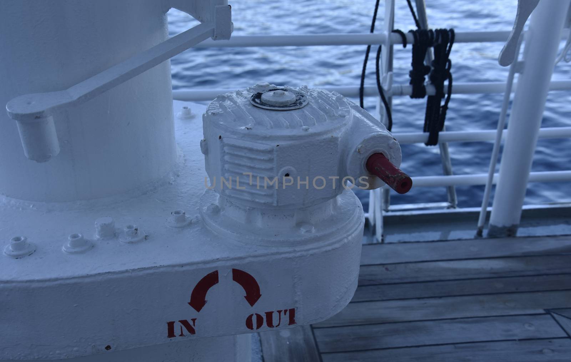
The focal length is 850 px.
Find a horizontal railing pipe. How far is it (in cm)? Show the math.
Position in the image: (348, 40)
Endpoints: (197, 45), (568, 34)
Size in pixels = sqrt((568 - 197)^2 + (45 - 34)^2) = 371 px
True size ≈ 181.5 cm
Depth = focal length * true size / size in pixels = 850 * 181.5 / 371 = 415.8 cm
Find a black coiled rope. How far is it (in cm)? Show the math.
Position in the image: (438, 84)
Endpoints: (431, 144), (445, 29)
Size in pixels = sqrt((445 - 431)^2 + (144 - 29)^2) = 116 px
True size ≈ 58.6 cm
Depth = focal length * true size / size in pixels = 850 * 58.6 / 116 = 429.4 cm
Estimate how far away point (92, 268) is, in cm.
261.5
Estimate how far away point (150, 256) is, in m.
2.667
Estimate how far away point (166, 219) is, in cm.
285.0
